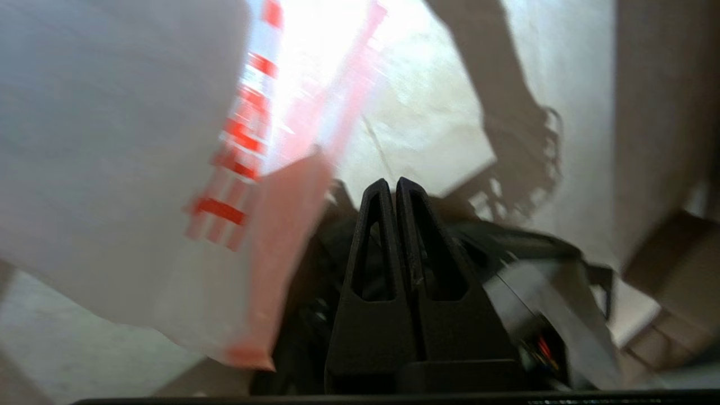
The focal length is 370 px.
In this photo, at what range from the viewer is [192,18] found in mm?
367

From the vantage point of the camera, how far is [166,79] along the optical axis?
37.6 cm

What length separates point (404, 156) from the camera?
21.48 inches

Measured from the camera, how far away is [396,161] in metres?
0.55

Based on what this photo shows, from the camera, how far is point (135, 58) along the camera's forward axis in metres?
0.36

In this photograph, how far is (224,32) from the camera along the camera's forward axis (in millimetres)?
388

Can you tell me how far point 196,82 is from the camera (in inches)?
15.27

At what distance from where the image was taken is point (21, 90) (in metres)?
0.32
